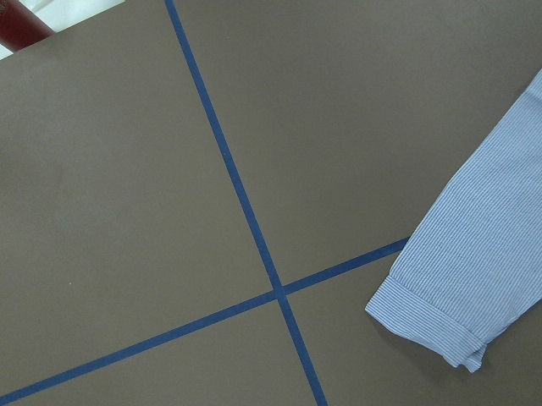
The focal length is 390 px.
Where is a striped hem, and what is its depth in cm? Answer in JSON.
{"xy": [401, 312], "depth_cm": 38.9}
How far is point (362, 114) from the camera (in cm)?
43.2
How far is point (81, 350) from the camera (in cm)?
43.4
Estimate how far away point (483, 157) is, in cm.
40.6
